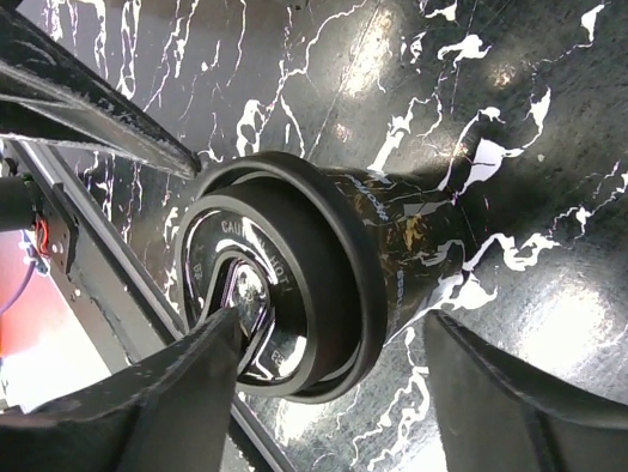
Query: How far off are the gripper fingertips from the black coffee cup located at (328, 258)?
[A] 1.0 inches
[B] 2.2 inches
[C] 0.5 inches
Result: A
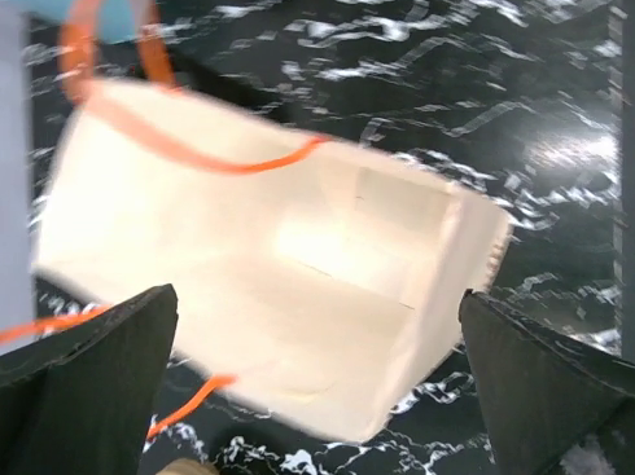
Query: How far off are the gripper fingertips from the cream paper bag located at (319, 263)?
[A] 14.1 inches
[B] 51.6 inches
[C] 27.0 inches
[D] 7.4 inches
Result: A
